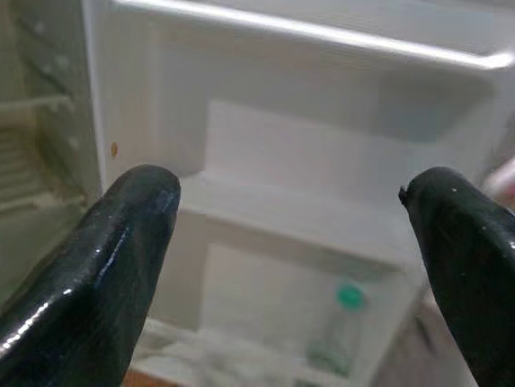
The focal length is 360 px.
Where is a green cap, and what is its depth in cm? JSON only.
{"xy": [350, 296], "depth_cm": 40.5}
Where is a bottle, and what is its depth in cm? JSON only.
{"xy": [330, 353], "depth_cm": 46.4}
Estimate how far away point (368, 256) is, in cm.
33.5
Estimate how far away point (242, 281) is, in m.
0.462
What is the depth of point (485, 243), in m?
0.067
